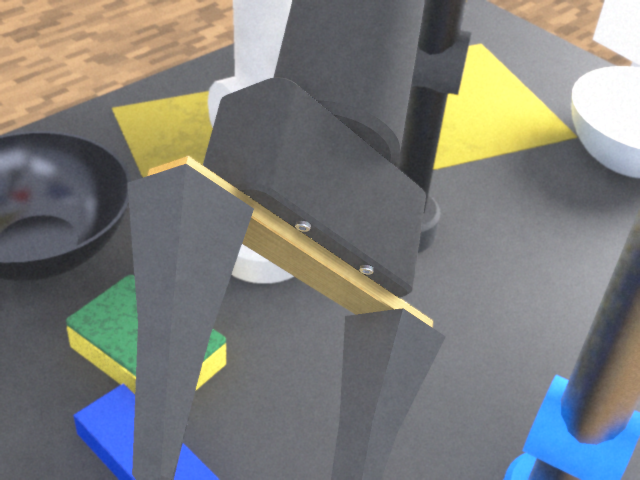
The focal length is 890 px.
[INFO] the spot at (33, 125) camera range (m): 0.943
[INFO] the spot at (221, 6) observed depth (m): 3.083
[INFO] camera-nearest of the spot at (619, 61) and the spot at (84, 182): spot at (84, 182)
[INFO] farthest of the spot at (51, 222) and the spot at (110, 434): spot at (51, 222)
[INFO] the spot at (574, 476) observed depth (m): 0.570
